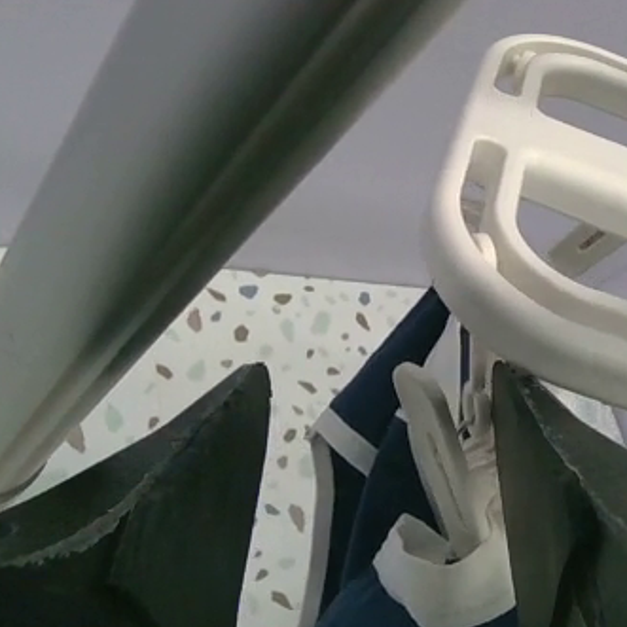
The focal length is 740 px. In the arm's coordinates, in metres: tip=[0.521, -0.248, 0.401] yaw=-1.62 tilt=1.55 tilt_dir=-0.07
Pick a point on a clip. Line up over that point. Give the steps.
Clip: pixel (442, 478)
Where the gripper would land: (382, 374)
Offset right in the image ~ 0.027 m
Offset up in the image ~ -0.011 m
Image right, in the arm's axes = (cos(yaw), sin(yaw)) = (cos(-1.62), sin(-1.62)) = (-0.049, -0.999)
Image up, in the arm's axes = (-sin(yaw), cos(yaw)) = (0.999, -0.049)
Move = offset right * image right + offset up * image up = 0.027 * (-0.049, -0.999) + (-0.011) * (0.999, -0.049) = (-0.012, -0.026) m
New position = tip + move = (0.521, -0.248) + (-0.012, -0.026) = (0.509, -0.274) m
Length of the move = sqrt((-0.012)**2 + (-0.026)**2) = 0.029 m
Lined up before the move (within 0.02 m)? 0.029 >= 0.02, so no
